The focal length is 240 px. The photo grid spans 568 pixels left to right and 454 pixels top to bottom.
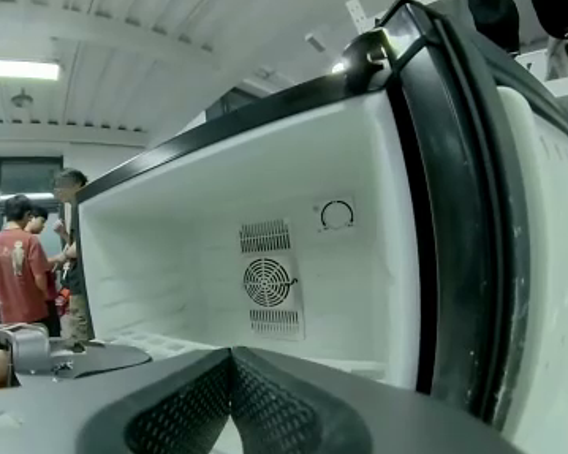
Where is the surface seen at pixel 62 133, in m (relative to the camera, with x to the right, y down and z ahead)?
(-3.097, -1.409, 2.400)

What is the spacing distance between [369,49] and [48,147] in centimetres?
420.8

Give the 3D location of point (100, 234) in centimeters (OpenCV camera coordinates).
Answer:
(-29.5, 1.2, 31.6)

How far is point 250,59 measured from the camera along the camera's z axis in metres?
2.13

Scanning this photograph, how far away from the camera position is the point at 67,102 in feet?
6.65

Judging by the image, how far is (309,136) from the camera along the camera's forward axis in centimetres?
19.2

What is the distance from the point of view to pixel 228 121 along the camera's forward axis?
0.19 meters

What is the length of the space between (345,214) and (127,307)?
0.40 meters

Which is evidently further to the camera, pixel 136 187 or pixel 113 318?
pixel 113 318

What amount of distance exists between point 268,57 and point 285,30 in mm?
325

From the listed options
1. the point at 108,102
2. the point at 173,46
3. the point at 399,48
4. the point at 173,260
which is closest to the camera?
the point at 399,48

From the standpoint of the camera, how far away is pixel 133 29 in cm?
147.4

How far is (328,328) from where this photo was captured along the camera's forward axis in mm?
383

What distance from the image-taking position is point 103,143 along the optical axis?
2.93 m

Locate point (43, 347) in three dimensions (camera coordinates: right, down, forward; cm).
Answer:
(-17.7, 9.3, 11.2)

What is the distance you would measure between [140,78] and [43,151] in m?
1.96

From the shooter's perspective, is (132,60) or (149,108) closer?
(132,60)

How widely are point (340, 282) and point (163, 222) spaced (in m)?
0.36

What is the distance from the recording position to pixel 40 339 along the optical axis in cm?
11.3

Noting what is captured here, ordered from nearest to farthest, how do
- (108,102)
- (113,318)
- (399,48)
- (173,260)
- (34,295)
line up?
(399,48)
(113,318)
(173,260)
(34,295)
(108,102)

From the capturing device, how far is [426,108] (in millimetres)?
112

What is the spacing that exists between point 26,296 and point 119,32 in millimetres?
2228

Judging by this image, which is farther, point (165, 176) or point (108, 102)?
point (108, 102)
